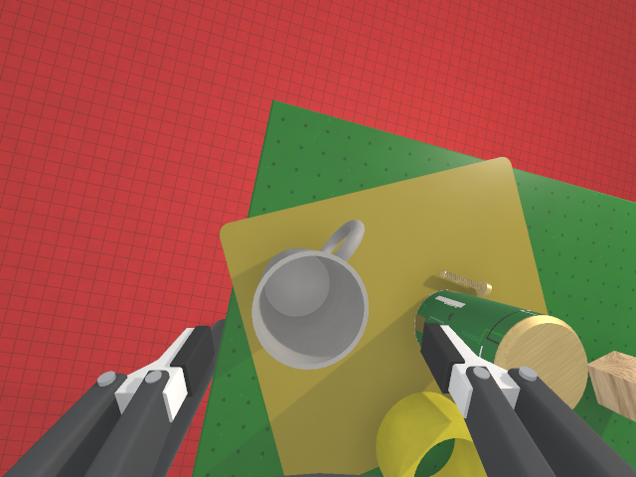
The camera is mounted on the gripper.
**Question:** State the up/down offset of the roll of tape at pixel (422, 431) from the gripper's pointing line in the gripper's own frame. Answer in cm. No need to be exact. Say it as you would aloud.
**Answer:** Down by sixteen centimetres

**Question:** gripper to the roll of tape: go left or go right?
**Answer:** Right

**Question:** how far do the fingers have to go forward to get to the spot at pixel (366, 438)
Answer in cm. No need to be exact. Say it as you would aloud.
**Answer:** Ten centimetres

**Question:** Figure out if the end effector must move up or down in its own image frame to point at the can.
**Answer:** Down

